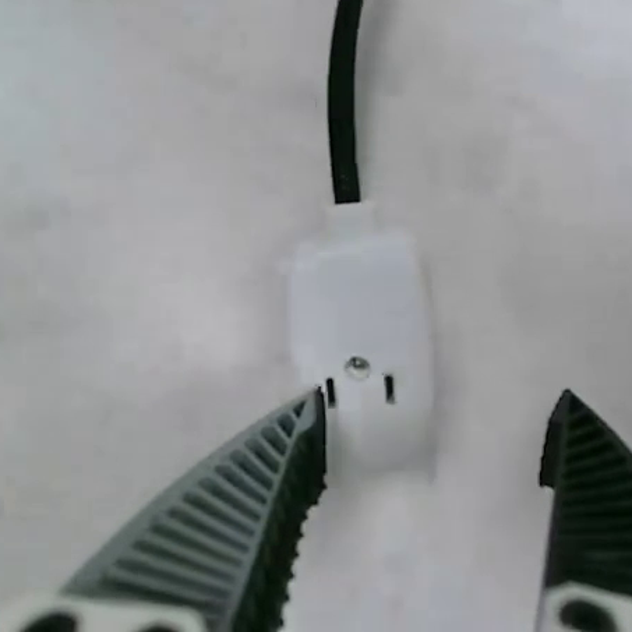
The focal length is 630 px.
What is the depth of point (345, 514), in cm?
16.0
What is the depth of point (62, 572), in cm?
17.3
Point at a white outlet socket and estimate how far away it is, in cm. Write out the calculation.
Location: (359, 346)
Opposite edges: (291, 346), (432, 329)
Apparent span = √((432 - 291)² + (346 - 329)²) = 142 px
True span ≈ 3.2 cm
Depth = focal length × true span / apparent span = 630 × 3.2 / 142 = 14.2 cm
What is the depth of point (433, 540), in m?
0.163
